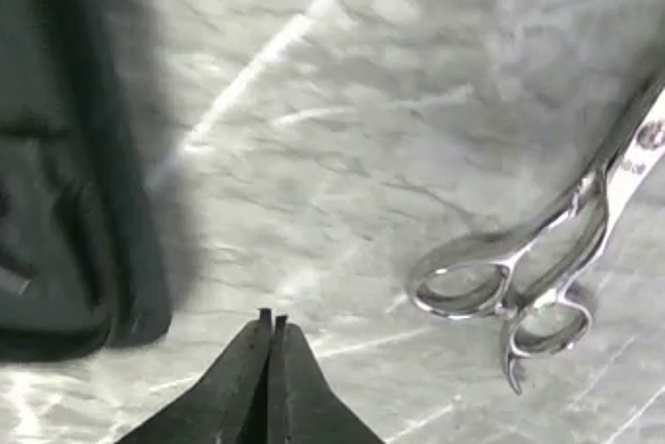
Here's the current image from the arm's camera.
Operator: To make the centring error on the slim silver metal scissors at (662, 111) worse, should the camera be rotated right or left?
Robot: left
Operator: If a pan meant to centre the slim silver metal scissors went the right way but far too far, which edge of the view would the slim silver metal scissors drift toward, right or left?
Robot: left
